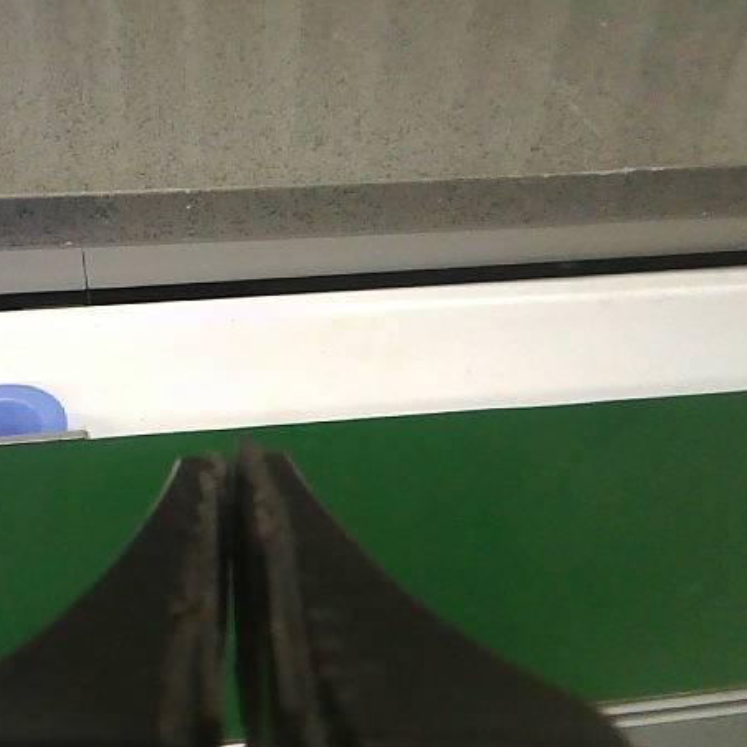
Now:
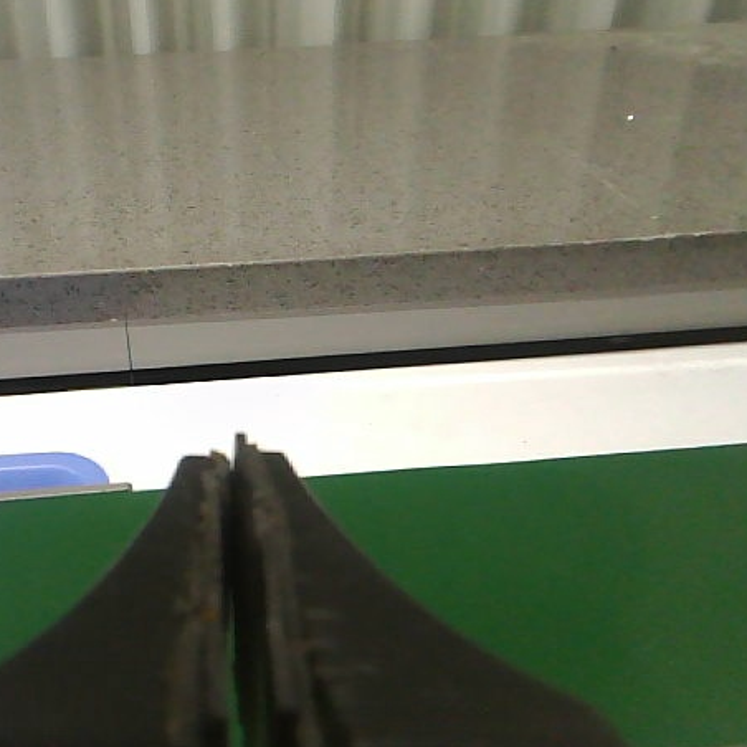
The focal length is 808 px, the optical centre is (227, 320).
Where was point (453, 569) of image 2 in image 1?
[391, 525]
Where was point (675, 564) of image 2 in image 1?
[593, 522]
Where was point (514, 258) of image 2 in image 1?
[473, 189]
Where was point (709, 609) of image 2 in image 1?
[620, 567]
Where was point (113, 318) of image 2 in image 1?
[67, 241]
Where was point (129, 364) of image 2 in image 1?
[86, 283]
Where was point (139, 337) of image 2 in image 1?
[95, 258]
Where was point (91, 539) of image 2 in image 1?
[50, 491]
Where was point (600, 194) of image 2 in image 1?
[564, 118]
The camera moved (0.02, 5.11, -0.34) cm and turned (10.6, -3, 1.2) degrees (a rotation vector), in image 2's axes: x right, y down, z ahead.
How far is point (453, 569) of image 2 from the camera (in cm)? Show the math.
Match in image 1: (391, 525)
Lens distortion: small
Corrected for the turn = (391, 525) rotated by (-10.6, 3, -1.2) degrees = (455, 694)
Disparity in y = 694 − 569 = 125 px
Pixels from centre = 694 − 320 = 374 px
Depth = (focal length × move down − pixels from centre × move ahead) ÷ disparity = (808 × 5.11 − 374 × (-0.34)) ÷ 125 = (4128.88 − (-127.16)) ÷ 125 = 4256.04 ÷ 125 = 34.0 cm
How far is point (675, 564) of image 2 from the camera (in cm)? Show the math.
Match in image 1: (593, 522)
Lens distortion: small
Corrected for the turn = (593, 522) rotated by (-10.6, 3, -1.2) degrees = (679, 689)
Disparity in y = 689 − 564 = 125 px
Pixels from centre = 689 − 320 = 369 px
Depth = (focal length × move down − pixels from centre × move ahead) ÷ disparity = (808 × 5.11 − 369 × (-0.34)) ÷ 125 = (4128.88 − (-125.46)) ÷ 125 = 4254.34 ÷ 125 = 34.0 cm
